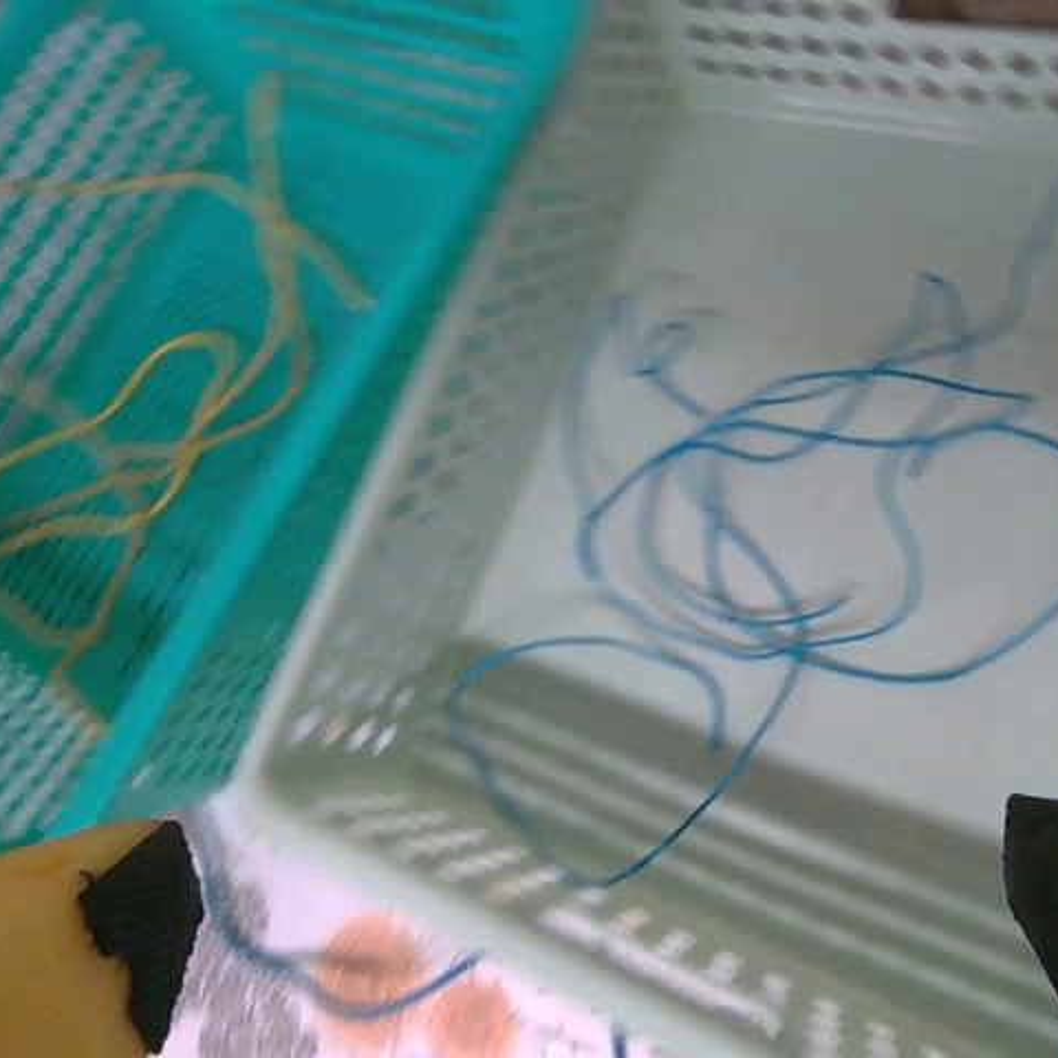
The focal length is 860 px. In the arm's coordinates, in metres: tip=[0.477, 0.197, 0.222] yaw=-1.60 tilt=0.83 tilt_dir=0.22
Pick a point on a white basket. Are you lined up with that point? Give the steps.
White basket: pixel (799, 155)
Where the gripper would land, going straight down: (762, 848)
Gap right in the picture ≈ 0.036 m
Gap up in the picture ≈ 0.267 m
Picture right, in the arm's axes = (cos(yaw), sin(yaw)) = (cos(-1.60), sin(-1.60)) = (-0.029, -1.000)
Picture up, in the arm's axes = (-sin(yaw), cos(yaw)) = (1.000, -0.029)
Move = gap right × picture right + gap up × picture up = 0.036 × (-0.029, -1.000) + 0.267 × (1.000, -0.029) = (0.266, -0.044) m
New position = tip + move = (0.477, 0.197) + (0.266, -0.044) = (0.743, 0.153) m
Length of the move = √(0.266² + (-0.044)²) = 0.270 m
Lined up (within 0.02 m)? 0.270 ≥ 0.02, so no
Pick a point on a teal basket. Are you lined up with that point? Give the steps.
Teal basket: pixel (411, 100)
Where the gripper would land, going straight down: (762, 848)
Gap right in the picture ≈ -0.124 m
Gap up in the picture ≈ 0.309 m
Picture right, in the arm's axes = (cos(yaw), sin(yaw)) = (cos(-1.60), sin(-1.60)) = (-0.029, -1.000)
Picture up, in the arm's axes = (-sin(yaw), cos(yaw)) = (1.000, -0.029)
Move = gap right × picture right + gap up × picture up = -0.124 × (-0.029, -1.000) + 0.309 × (1.000, -0.029) = (0.313, 0.115) m
New position = tip + move = (0.477, 0.197) + (0.313, 0.115) = (0.790, 0.312) m
Length of the move = √(0.313² + 0.115²) = 0.333 m
Lined up (within 0.02 m)? 0.333 ≥ 0.02, so no
